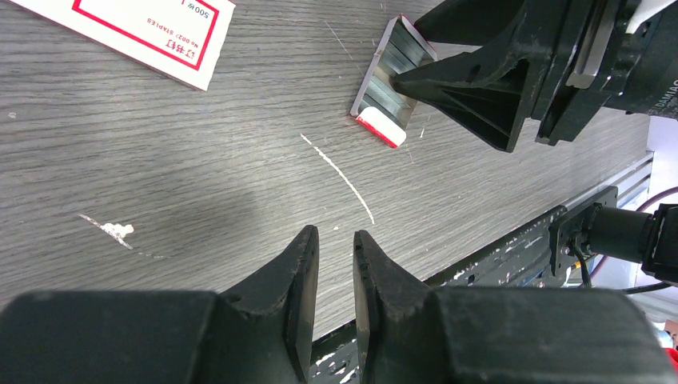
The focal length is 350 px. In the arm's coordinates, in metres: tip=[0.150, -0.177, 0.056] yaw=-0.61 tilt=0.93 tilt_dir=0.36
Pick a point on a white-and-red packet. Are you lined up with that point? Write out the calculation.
White-and-red packet: at (168, 32)
Going straight down, the gripper lands at: (280, 216)
Offset right in the image ≈ -0.054 m
Offset up in the image ≈ 0.081 m
Image right, in the arm's axes = (cos(yaw), sin(yaw)) = (cos(-0.61), sin(-0.61)) = (0.820, -0.573)
Image up, in the arm's axes = (-sin(yaw), cos(yaw)) = (0.573, 0.820)
Move = offset right · image right + offset up · image up = -0.054 · (0.820, -0.573) + 0.081 · (0.573, 0.820) = (0.002, 0.097) m
New position = tip + move = (0.150, -0.177) + (0.002, 0.097) = (0.152, -0.080) m
Distance to move = √(0.002² + 0.097²) = 0.097 m
Lined up (within 0.02 m)? 0.097 ≥ 0.02, so no
